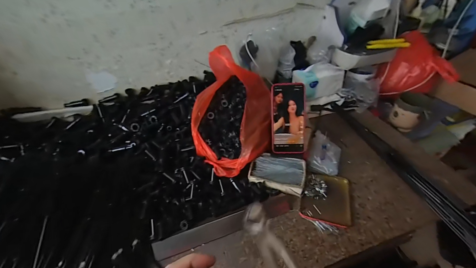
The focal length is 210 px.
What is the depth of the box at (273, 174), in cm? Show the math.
Edges: (250, 166), (305, 181)
Real span across the view ≈ 13.7 cm
Apparent span = √((305 - 250)² + (181 - 166)²) = 57 px
Depth = focal length · real span / apparent span = 210 · 13.7 / 57 = 50.5 cm
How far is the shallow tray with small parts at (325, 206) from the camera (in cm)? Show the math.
Edges: (300, 201), (351, 201)
Real span across the view ≈ 11.4 cm
Apparent span = 351 - 300 = 51 px
Depth = focal length · real span / apparent span = 210 · 11.4 / 51 = 46.9 cm
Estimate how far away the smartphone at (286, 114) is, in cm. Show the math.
Edges: (288, 82), (289, 153)
Real span across the view ≈ 16.6 cm
Apparent span = √((289 - 288)² + (153 - 82)²) = 71 px
Depth = focal length · real span / apparent span = 210 · 16.6 / 71 = 49.1 cm
